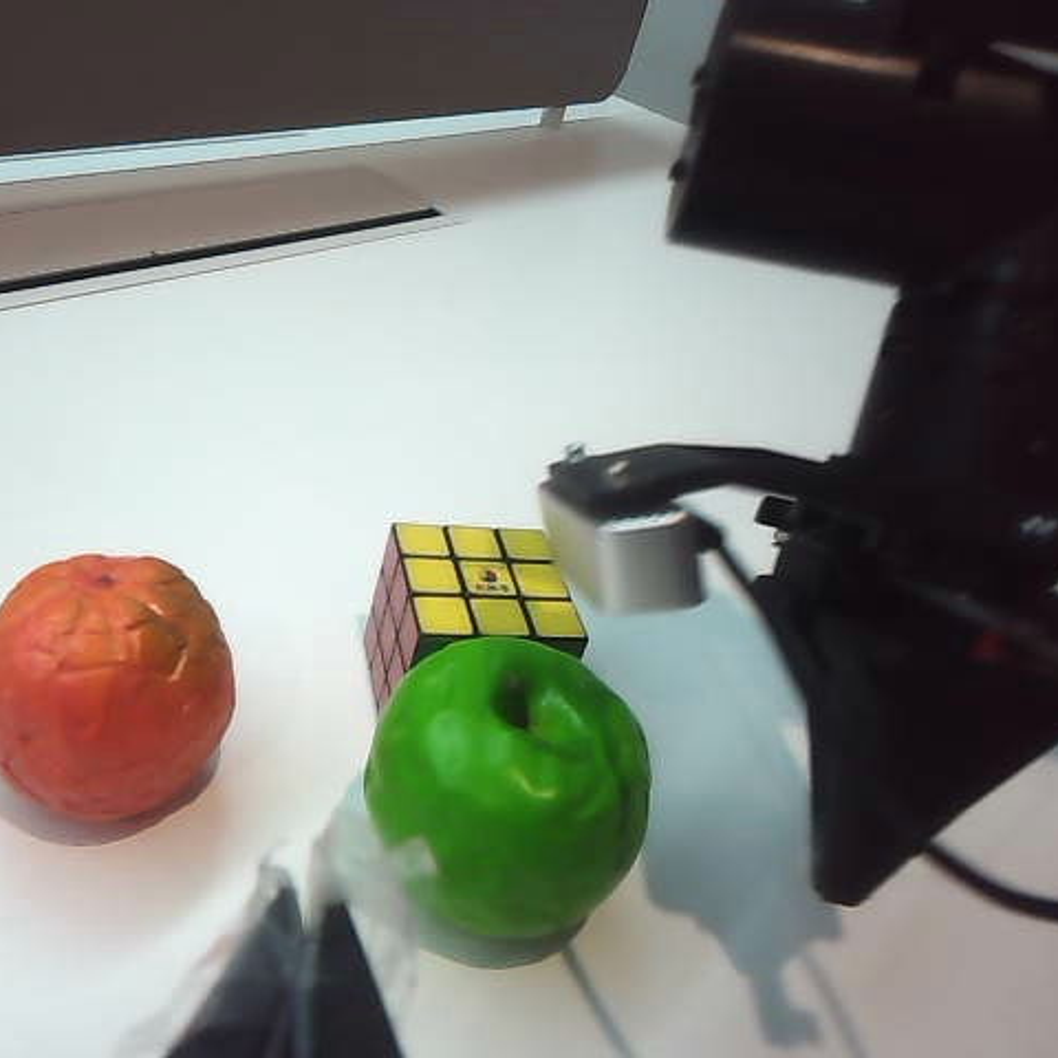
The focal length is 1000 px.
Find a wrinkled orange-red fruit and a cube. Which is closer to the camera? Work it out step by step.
Wrinkled orange-red fruit: at (98, 677), depth ≈ 26.0 cm
Cube: at (455, 583), depth ≈ 32.9 cm
Compare the depths: 26.0 < 32.9
Answer: wrinkled orange-red fruit
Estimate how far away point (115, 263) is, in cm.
59.1
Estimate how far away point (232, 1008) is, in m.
0.080
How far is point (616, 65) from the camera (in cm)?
104.4
